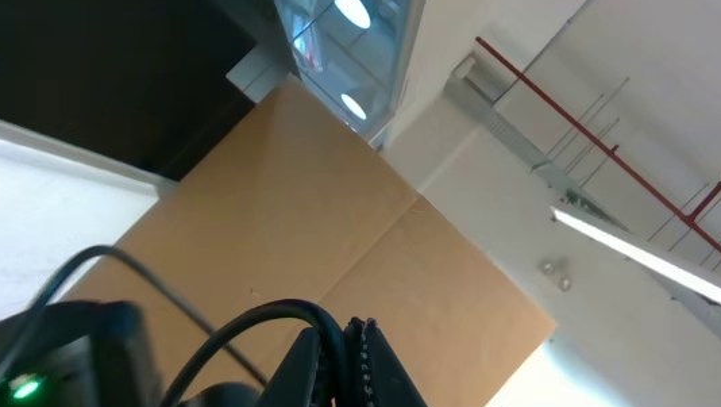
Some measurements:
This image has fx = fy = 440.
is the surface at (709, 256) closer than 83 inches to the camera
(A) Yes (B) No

B

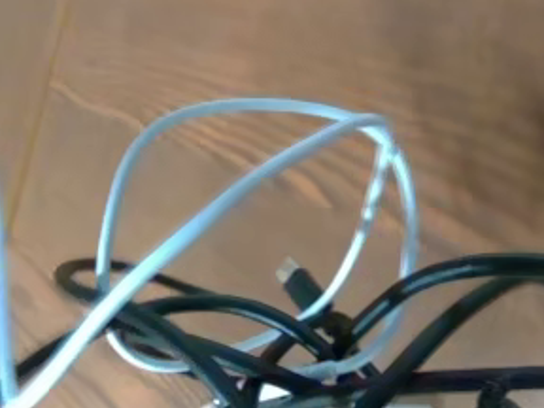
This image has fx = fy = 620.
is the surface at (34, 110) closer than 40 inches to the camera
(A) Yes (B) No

A

